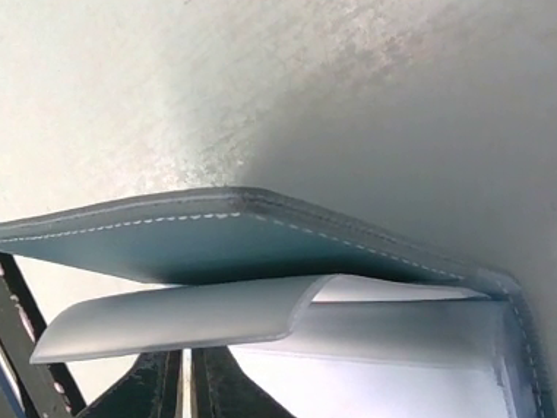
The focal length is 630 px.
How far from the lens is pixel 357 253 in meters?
0.10

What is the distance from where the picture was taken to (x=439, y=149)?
135 millimetres

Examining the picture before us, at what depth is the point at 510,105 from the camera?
0.12 m

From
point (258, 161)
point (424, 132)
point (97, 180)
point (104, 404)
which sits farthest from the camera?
point (97, 180)

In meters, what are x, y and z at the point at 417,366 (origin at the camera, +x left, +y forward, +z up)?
(-0.031, 0.146, -0.036)

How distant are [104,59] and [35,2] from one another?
35mm

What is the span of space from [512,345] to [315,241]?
0.191ft

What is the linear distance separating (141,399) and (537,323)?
85 millimetres

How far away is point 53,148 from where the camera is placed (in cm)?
22.2

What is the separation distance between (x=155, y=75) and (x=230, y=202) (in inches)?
3.91

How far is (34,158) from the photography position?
0.767ft

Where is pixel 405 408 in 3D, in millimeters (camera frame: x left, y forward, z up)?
(-32, 162, -51)

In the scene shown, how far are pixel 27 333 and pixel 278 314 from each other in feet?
0.72

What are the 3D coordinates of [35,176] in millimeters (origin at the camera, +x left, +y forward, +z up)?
(95, 237, 13)

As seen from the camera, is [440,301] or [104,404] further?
[440,301]

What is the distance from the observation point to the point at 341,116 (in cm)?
14.6

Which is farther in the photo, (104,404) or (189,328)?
(189,328)

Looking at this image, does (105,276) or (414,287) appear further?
(105,276)

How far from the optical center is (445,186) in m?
0.14

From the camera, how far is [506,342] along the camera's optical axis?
0.13 metres

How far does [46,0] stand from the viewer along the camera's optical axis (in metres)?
0.20

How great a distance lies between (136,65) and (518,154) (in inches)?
4.19

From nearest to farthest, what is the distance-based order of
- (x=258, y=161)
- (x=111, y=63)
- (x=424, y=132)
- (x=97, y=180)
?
(x=424, y=132) < (x=258, y=161) < (x=111, y=63) < (x=97, y=180)
